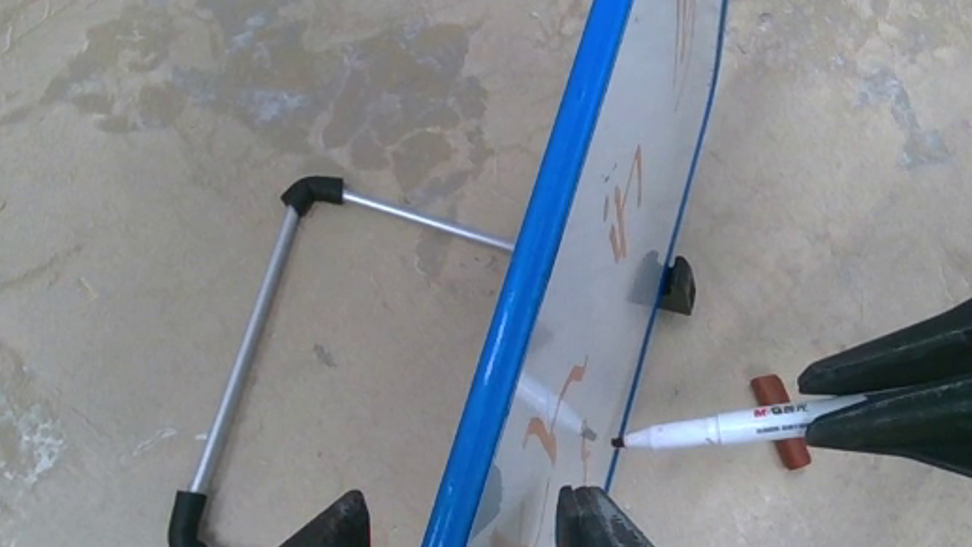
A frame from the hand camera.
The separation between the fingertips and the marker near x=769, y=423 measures 111 mm.
